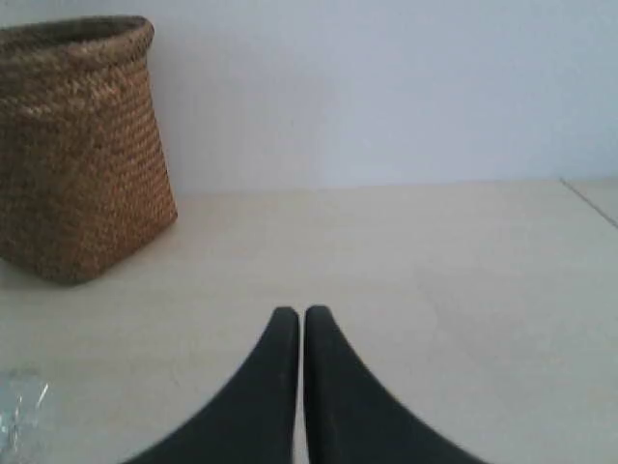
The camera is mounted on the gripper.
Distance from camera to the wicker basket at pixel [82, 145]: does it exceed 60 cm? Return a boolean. false
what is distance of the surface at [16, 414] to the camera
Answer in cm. about 36.5 cm
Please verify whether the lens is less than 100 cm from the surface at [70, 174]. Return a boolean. true
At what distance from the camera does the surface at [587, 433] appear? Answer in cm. about 32.6 cm
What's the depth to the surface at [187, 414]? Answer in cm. about 35.8 cm
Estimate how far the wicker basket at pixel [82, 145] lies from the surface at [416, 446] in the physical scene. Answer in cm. about 44.6 cm
